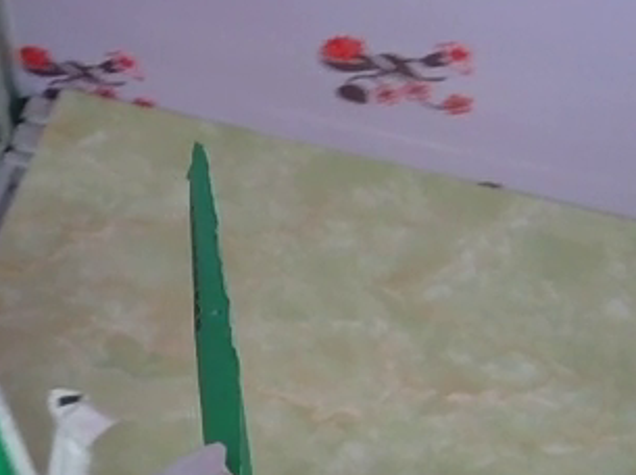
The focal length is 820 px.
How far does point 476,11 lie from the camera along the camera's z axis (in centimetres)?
54.1

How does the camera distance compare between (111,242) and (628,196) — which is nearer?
(111,242)

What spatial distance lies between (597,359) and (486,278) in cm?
9.6

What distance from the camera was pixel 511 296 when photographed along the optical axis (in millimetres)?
625

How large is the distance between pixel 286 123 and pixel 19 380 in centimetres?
28.4

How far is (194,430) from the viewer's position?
52.5cm

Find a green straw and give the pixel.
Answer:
(213, 315)

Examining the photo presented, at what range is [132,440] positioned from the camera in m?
0.514

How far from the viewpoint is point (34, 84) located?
656 mm

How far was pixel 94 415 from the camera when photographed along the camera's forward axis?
0.310 m

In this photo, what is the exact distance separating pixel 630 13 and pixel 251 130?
284 millimetres

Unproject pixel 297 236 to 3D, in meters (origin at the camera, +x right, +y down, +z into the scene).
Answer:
(-0.017, 0.000, 0.618)

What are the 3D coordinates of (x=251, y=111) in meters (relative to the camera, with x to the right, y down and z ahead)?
(-0.054, -0.099, 0.648)

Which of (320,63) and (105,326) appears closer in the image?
(105,326)

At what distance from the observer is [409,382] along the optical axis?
57.3 centimetres

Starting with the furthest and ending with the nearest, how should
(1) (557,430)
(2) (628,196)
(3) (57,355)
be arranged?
(2) (628,196)
(1) (557,430)
(3) (57,355)

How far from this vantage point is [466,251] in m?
0.639

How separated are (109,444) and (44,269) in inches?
5.43
